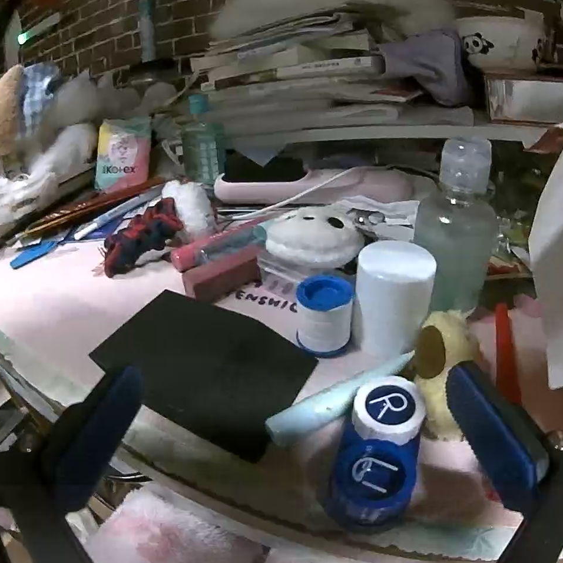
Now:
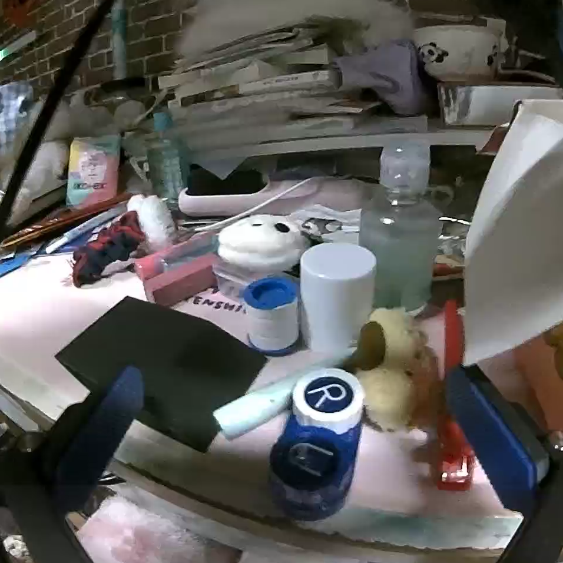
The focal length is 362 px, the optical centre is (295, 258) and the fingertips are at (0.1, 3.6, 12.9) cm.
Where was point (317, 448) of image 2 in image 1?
[382, 463]
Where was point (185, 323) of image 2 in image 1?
[229, 321]
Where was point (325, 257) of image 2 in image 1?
[383, 257]
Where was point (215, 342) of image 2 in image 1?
[263, 343]
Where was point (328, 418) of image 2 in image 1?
[390, 430]
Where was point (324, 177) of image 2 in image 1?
[367, 167]
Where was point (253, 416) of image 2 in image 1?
[307, 424]
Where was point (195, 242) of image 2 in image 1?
[236, 233]
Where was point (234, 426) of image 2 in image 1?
[285, 433]
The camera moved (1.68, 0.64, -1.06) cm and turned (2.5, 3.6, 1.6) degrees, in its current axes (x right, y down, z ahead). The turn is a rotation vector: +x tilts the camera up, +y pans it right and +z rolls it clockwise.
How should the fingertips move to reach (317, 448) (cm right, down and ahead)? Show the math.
Same point in image 1: (382, 463)
Lens distortion: too large to triangulate
Depth ≈ 11.5 cm
Right of the camera ≈ 0.8 cm
Down from the camera ≈ 6.7 cm
Offset = (right, down, depth) − fingertips = (0.8, 6.7, 11.5) − (0.1, 3.6, 12.9) = (0.7, 3.1, -1.4) cm
Is that point where the fingertips would close? no
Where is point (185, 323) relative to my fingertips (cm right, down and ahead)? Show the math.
Same point in image 1: (229, 321)
Lens distortion: too large to triangulate
Depth ≈ 19.5 cm
Right of the camera ≈ -6.2 cm
Down from the camera ≈ 3.7 cm
Offset = (right, down, depth) − fingertips = (-6.2, 3.7, 19.5) − (0.1, 3.6, 12.9) = (-6.3, 0.1, 6.6) cm
Is that point where the fingertips would close? no
